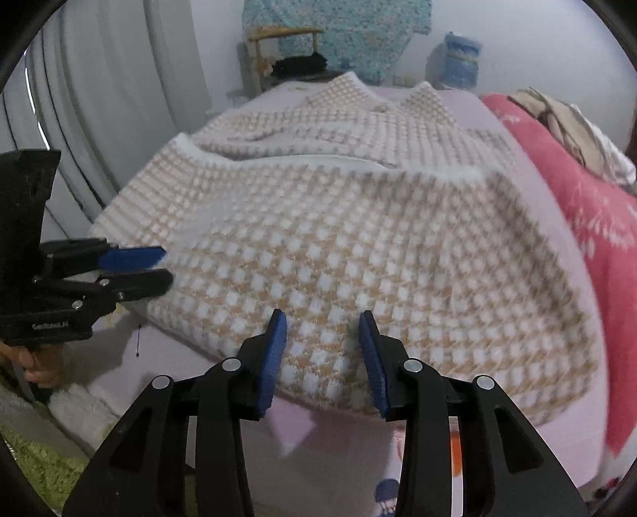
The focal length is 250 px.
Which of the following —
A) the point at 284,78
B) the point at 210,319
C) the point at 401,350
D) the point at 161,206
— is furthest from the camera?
the point at 284,78

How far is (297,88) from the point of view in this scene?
0.515 metres

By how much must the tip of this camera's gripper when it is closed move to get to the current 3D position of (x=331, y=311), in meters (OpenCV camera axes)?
(0.002, -0.011, -0.007)

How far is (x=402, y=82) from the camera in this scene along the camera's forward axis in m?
1.361

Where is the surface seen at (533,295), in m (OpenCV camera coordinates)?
(0.131, 0.022, 0.111)

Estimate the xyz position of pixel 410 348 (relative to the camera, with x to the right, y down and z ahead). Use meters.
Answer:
(0.042, 0.043, 0.109)

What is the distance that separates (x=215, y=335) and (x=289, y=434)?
0.217 feet

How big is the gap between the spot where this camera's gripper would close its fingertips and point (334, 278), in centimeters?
2.8

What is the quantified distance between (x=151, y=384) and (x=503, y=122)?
63.4 cm

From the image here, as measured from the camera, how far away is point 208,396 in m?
0.060

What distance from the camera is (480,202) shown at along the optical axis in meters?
0.148

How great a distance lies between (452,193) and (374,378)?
5.59 inches

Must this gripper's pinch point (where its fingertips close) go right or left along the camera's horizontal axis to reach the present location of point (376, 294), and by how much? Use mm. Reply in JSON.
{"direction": "right", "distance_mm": 26}

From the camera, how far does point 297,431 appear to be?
0.104 m

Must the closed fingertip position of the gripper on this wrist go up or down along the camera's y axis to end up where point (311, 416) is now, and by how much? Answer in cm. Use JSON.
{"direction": "down", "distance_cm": 4.5}

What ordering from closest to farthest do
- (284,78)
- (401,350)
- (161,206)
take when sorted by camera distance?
(401,350)
(161,206)
(284,78)

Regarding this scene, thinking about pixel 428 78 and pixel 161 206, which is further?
pixel 428 78

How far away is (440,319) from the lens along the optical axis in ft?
0.392

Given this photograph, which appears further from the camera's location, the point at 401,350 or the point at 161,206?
the point at 161,206

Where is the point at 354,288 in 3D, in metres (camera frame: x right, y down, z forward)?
(0.015, 0.015, 0.129)

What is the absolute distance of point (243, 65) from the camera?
52.19 inches

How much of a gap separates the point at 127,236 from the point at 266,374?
0.209m

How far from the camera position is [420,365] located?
7.5 cm

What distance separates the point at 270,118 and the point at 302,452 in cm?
36.4

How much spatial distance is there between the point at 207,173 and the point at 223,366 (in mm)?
206

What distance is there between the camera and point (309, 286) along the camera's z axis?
128 millimetres

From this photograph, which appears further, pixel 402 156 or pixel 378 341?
pixel 402 156
